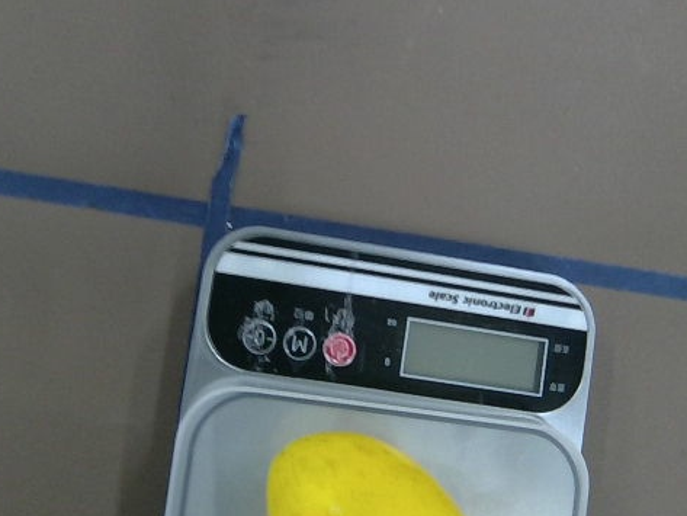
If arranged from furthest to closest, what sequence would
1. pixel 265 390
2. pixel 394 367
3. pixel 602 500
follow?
1. pixel 602 500
2. pixel 394 367
3. pixel 265 390

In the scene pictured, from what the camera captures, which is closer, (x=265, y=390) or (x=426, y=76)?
(x=265, y=390)

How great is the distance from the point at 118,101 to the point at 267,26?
0.218ft

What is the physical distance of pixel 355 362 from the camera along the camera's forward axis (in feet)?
0.811

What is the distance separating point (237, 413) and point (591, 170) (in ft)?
0.575

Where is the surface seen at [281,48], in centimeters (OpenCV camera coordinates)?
(-2.5, -8.4, 27.4)

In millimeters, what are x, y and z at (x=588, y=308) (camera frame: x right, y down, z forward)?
(94, 20, 257)

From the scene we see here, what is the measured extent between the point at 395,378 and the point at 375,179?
3.19 inches

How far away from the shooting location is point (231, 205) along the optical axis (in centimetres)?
26.8

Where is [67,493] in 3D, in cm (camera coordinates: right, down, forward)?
(-10.4, 8.9, 25.5)

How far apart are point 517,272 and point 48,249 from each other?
0.180 meters

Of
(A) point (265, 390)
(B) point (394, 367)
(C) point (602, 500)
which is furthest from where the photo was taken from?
(C) point (602, 500)

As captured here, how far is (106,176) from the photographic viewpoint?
0.264 meters

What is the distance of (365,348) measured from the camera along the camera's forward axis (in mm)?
248

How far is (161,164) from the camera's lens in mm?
267

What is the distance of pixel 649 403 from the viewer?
0.278 meters

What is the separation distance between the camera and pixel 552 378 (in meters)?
0.254

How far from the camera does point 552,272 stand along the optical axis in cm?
27.8

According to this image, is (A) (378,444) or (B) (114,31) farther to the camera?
(B) (114,31)

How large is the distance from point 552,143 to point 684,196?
62 millimetres

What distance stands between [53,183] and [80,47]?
5.5 cm

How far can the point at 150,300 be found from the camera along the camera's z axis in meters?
0.263

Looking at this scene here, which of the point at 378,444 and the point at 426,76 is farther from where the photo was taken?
the point at 426,76
